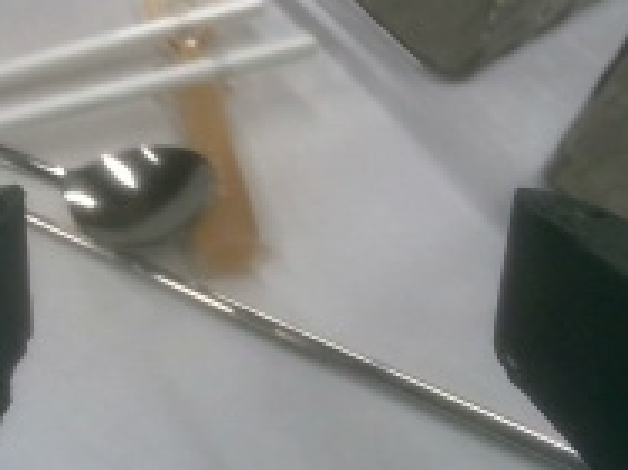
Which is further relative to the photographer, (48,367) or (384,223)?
(384,223)

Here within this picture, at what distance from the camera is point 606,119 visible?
0.212 meters

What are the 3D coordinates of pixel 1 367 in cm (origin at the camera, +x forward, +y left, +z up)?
(8.3, 3.7, -1.6)

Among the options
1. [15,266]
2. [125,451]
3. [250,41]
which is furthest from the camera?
[250,41]

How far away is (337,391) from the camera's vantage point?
20.2 cm

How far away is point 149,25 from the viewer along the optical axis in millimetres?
243

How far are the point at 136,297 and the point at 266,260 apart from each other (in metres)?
0.040

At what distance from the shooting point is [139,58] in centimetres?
25.0

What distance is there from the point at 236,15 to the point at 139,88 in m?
0.048

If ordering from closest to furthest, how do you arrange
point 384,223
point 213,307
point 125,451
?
point 125,451 → point 213,307 → point 384,223

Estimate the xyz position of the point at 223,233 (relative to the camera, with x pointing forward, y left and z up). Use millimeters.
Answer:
(205, 26, 1)

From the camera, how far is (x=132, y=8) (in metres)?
0.262

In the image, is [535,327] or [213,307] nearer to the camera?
[535,327]

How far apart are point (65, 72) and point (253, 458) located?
14.5cm

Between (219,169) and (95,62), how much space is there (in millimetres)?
73

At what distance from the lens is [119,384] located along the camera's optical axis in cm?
19.3

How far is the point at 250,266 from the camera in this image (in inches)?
8.48

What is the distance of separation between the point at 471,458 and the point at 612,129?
96mm

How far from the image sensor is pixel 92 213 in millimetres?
197

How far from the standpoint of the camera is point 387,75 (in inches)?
10.24

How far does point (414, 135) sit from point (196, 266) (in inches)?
3.43

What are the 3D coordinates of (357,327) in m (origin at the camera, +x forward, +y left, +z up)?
(0.212, -0.011, -0.026)
